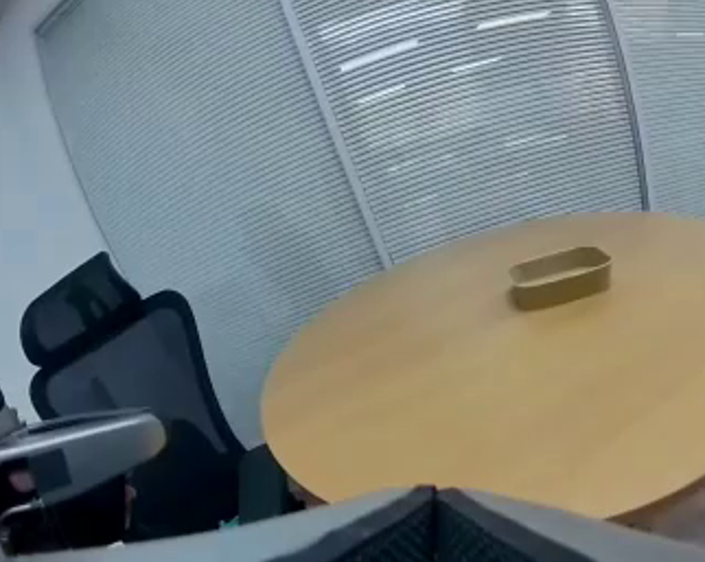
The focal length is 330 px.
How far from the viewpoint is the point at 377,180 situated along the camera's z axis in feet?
4.036

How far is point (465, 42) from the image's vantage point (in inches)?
41.17

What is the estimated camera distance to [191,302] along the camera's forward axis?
1.458 meters

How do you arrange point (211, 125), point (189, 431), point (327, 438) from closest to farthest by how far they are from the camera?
point (327, 438), point (189, 431), point (211, 125)

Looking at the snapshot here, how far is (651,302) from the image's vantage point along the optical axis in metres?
0.355

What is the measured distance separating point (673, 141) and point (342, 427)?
1679mm

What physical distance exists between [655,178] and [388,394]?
148.7 centimetres

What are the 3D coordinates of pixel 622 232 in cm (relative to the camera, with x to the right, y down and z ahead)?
(62.6, -13.7, 62.4)

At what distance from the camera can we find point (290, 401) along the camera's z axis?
55.2 centimetres

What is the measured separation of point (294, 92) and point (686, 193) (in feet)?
5.574

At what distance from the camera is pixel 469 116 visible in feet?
3.680

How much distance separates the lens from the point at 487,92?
108.6cm

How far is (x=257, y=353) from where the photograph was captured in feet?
4.895

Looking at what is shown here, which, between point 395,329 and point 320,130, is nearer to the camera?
point 395,329

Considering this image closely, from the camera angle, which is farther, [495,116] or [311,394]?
[495,116]

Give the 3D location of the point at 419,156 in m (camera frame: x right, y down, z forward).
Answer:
(0.232, -0.464, 1.187)

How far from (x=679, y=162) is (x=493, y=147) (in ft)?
2.892

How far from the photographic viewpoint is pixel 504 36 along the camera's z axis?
1014 mm

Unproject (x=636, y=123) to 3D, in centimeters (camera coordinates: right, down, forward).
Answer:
(109.3, -69.5, 99.4)

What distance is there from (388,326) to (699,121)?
5.453 feet

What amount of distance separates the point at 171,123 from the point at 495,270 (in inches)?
51.92

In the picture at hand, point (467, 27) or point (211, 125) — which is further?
point (211, 125)

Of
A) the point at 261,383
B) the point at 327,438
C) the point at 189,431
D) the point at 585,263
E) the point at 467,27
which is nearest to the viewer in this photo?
the point at 327,438
